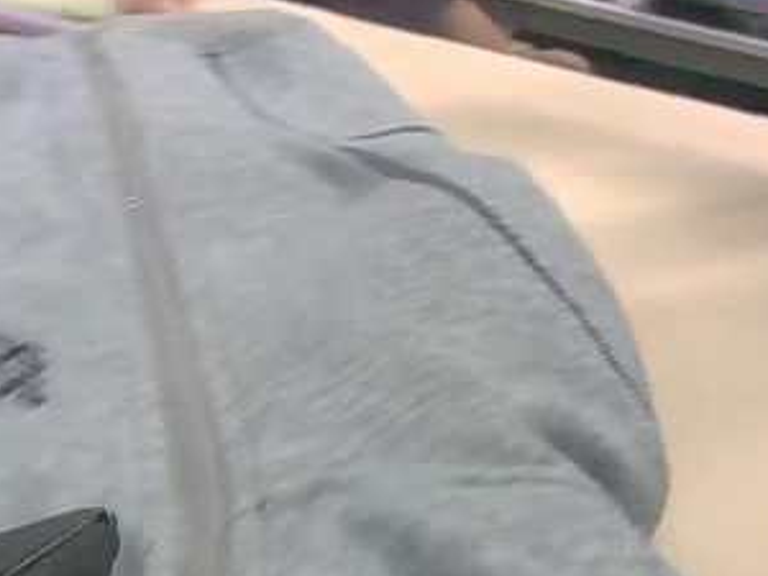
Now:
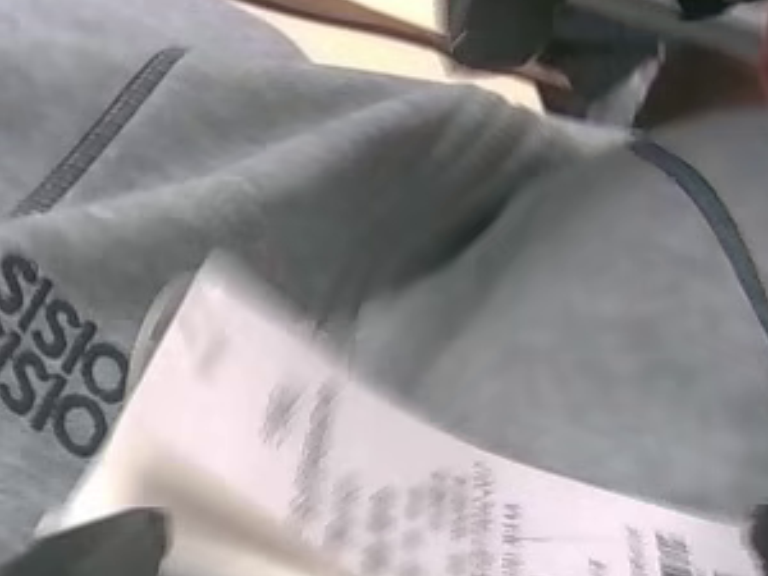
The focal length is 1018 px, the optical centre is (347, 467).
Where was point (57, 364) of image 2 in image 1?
moved
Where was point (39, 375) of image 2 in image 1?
moved
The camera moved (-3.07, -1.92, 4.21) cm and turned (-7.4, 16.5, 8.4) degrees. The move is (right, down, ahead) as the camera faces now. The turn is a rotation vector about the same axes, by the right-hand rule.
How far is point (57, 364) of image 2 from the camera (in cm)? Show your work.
Same point in image 1: it moved, so can't triangulate
Depth ~ 15.7 cm
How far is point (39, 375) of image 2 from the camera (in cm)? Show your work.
Same point in image 1: it moved, so can't triangulate
Depth ~ 15.5 cm
